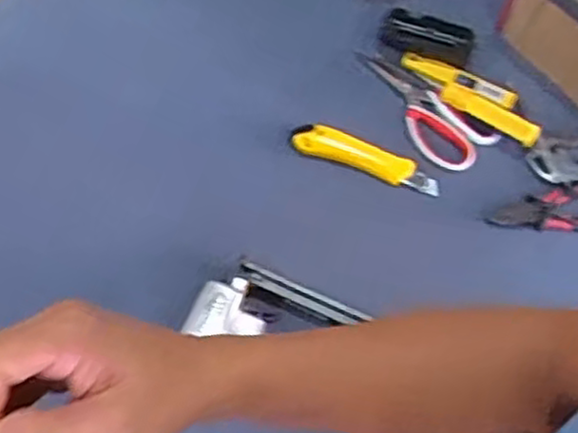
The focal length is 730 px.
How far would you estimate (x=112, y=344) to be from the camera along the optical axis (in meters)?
0.322

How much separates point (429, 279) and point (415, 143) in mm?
154

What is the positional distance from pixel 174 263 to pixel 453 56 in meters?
0.409

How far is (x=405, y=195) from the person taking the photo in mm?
796

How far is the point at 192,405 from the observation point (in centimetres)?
33.7

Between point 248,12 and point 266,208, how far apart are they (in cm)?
25.8

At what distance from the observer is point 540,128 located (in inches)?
31.46

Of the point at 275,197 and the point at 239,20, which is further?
the point at 239,20

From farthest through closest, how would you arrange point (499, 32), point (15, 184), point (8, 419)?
point (499, 32) > point (15, 184) > point (8, 419)

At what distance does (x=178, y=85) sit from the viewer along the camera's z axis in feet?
2.718

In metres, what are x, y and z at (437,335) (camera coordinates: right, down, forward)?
(0.083, 0.067, 0.408)

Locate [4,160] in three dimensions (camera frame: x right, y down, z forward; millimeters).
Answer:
(-303, -60, 767)

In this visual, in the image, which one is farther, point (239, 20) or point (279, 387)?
point (239, 20)

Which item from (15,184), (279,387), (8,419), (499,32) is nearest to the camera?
(8,419)

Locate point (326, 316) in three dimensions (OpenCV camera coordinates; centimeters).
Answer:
(3.7, 10.0, 72.2)

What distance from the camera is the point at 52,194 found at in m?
0.776

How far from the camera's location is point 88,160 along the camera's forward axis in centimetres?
78.6

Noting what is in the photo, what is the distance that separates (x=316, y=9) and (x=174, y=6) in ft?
0.563

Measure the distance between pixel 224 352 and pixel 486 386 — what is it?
148mm

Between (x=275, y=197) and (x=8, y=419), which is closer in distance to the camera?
(x=8, y=419)

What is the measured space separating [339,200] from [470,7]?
287 mm

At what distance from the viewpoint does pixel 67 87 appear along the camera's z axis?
82.6 cm

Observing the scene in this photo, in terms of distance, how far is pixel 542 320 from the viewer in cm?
41.6
